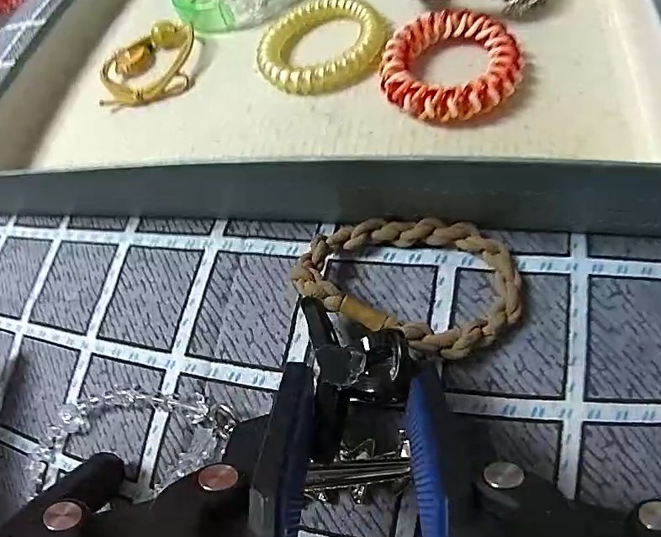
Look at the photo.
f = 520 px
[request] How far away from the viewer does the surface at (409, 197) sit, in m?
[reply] 0.143
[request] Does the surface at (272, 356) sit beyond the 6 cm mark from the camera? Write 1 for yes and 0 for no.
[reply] 1
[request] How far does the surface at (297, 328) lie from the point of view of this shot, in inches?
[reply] 6.1
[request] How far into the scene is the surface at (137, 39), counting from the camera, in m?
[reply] 0.250
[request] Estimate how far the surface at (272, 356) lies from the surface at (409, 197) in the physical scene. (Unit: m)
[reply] 0.061
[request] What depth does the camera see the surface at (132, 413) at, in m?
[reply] 0.154
